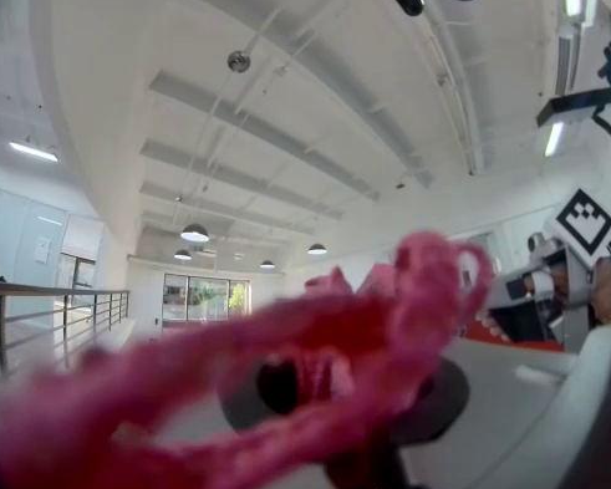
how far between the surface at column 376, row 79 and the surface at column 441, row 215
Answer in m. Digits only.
3.29
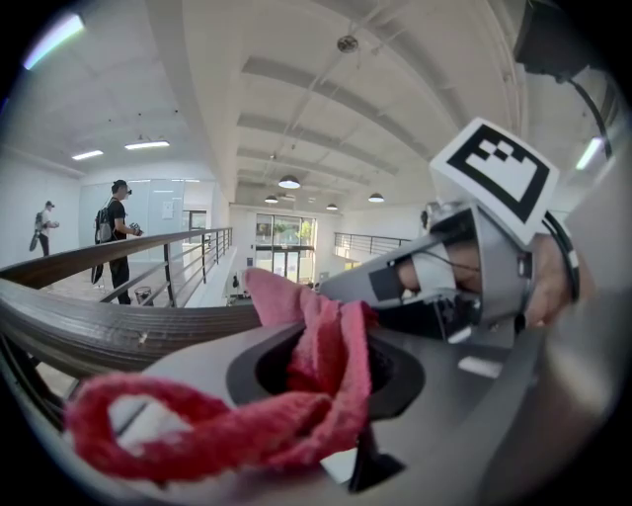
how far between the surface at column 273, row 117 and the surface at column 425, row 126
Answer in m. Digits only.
3.47
